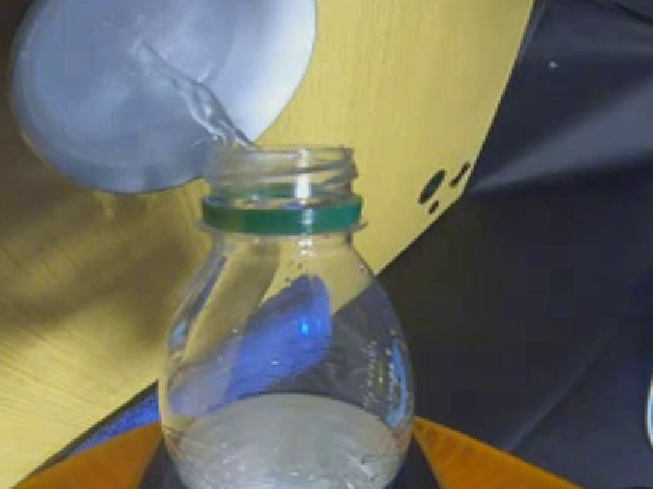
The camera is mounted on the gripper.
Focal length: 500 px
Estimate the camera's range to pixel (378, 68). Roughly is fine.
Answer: 277 millimetres
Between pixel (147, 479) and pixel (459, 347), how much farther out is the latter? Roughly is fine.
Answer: 419 millimetres
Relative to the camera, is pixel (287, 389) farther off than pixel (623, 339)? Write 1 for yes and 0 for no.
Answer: 0
